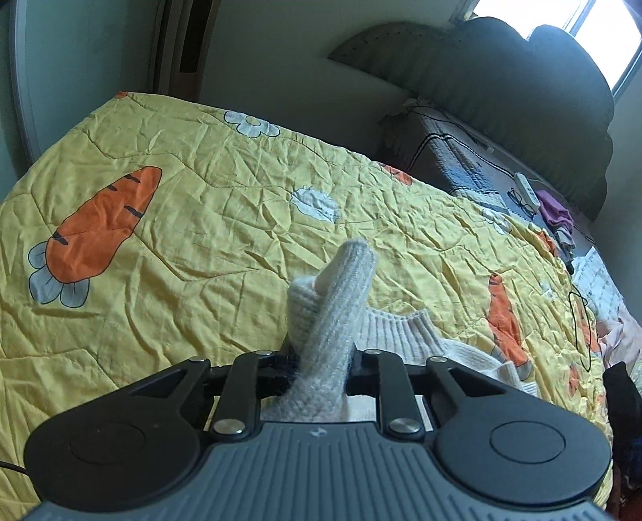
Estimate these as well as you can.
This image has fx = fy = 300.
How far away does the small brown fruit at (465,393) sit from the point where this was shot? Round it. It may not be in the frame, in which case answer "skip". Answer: skip
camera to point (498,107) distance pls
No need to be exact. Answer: 1077 mm
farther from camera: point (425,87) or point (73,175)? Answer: point (425,87)
